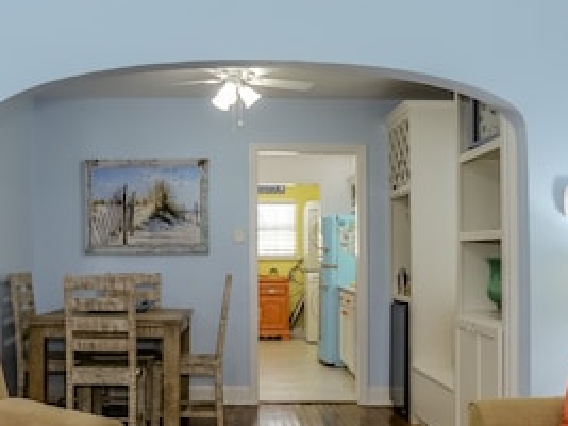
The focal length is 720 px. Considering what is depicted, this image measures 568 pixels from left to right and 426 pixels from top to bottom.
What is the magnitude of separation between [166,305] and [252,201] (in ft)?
3.50

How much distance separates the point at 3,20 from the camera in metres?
3.35

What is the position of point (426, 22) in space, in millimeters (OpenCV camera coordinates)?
(662, -886, 3464)

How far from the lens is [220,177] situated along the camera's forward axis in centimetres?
570

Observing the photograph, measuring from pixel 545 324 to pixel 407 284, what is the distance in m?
1.96

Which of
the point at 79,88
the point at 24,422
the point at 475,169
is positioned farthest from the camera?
the point at 79,88

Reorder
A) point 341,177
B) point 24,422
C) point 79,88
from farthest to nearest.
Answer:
point 341,177 > point 79,88 > point 24,422

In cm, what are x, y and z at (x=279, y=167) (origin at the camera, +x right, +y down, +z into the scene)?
(-7, -59, 955)

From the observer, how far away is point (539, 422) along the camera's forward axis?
7.90 feet

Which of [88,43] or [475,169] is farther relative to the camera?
[475,169]

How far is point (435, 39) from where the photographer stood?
11.3ft

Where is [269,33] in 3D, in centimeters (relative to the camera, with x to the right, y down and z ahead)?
(-7, -83, 340)

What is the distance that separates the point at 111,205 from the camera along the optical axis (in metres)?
5.61

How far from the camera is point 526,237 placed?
343 cm

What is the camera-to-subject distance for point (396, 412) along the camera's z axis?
17.7 ft

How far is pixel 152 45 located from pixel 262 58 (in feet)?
1.70

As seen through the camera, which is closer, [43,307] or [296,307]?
[43,307]

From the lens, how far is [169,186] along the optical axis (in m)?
5.66

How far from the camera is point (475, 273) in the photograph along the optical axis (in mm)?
4412

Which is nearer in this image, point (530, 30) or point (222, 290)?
point (530, 30)

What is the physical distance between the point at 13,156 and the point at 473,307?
10.8 feet

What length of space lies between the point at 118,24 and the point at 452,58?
157 centimetres

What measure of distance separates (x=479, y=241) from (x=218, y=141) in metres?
2.32
